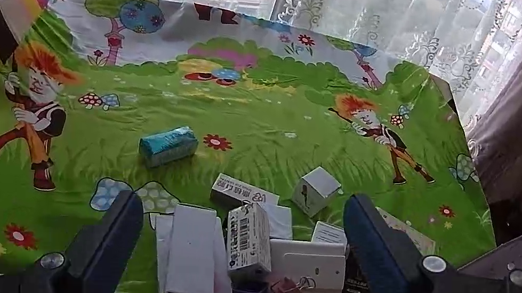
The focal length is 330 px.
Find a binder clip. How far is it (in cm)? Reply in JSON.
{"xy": [290, 287], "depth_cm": 26.5}
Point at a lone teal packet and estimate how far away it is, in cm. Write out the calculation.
Pixel: (168, 146)
Edge pixels: (141, 154), (196, 137)
Apparent span = √((196 - 141)² + (154 - 137)²) = 58 px
True span ≈ 7.4 cm
Depth = focal length · true span / apparent span = 330 · 7.4 / 58 = 42.1 cm
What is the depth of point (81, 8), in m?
0.609
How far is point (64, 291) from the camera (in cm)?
6.5
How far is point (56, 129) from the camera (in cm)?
39.5
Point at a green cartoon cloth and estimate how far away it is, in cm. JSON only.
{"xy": [274, 122], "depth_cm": 54.7}
